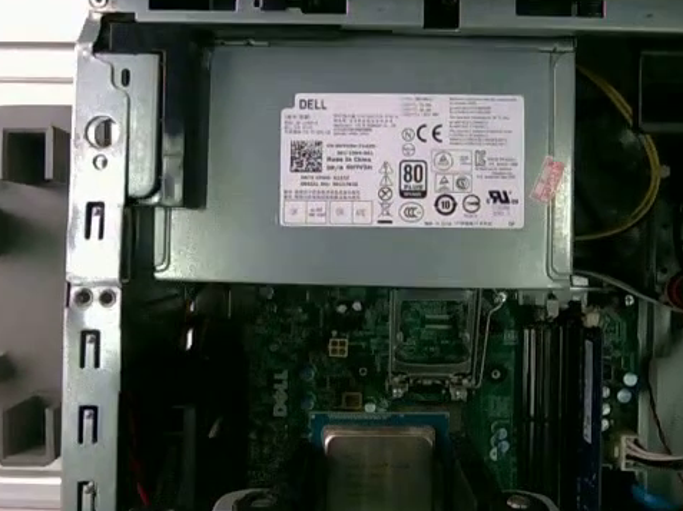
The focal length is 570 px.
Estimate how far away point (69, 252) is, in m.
0.17
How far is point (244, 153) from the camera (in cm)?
18.1
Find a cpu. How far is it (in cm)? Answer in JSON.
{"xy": [378, 485], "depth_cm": 14.6}
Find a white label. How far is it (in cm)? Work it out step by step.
Pixel: (375, 175)
Opposite edges: (281, 161), (523, 161)
Apparent size = 523 - 281 = 242 px
Real size ≈ 7.7 cm
Distance = focal length · real size / apparent size = 570 · 7.7 / 242 = 18.1 cm
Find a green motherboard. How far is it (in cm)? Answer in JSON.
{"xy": [289, 387], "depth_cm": 32.1}
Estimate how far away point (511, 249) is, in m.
0.18
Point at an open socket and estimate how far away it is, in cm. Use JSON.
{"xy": [436, 332], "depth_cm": 32.0}
